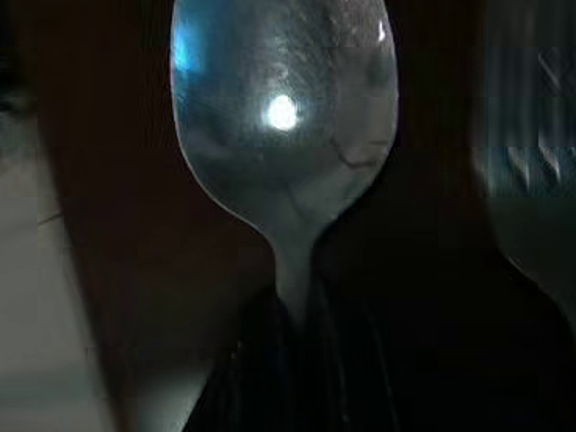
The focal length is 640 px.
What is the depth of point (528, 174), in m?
0.10
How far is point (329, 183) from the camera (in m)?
0.11
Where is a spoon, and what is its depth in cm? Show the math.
Location: (282, 52)
Endpoints: (170, 88), (397, 76)
Size in the image = √((397 - 170)² + (88 - 76)²) = 227 px
Physical size ≈ 3.9 cm
Depth = focal length × physical size / size in the image = 640 × 3.9 / 227 = 11.0 cm
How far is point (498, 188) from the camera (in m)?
0.10
